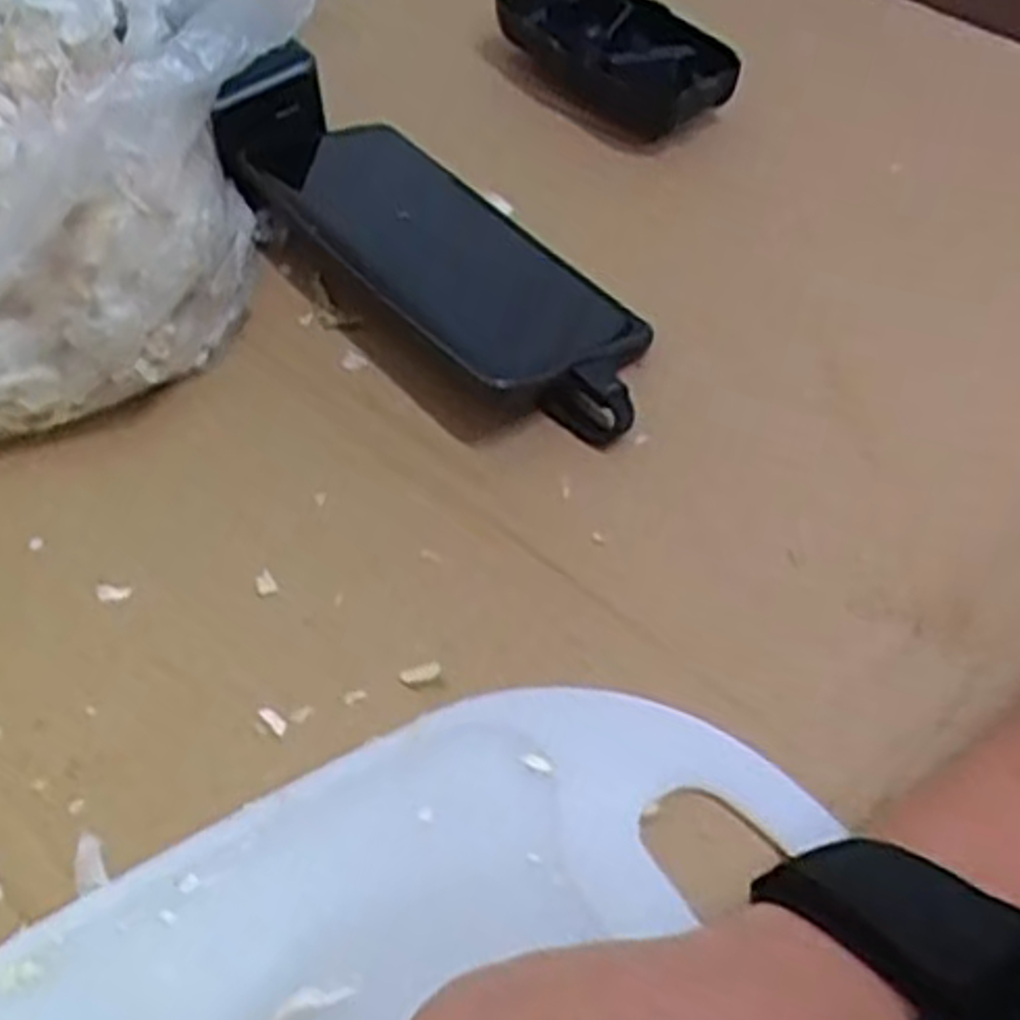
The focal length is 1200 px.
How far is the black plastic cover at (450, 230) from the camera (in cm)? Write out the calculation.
Edges: (224, 83), (635, 414)
True span ≈ 18.8 cm
Span in the image = √((635 − 224)² + (414 − 83)²) = 528 px
Depth = focal length × true span ÷ span in the image = 1200 × 18.8 ÷ 528 = 42.7 cm
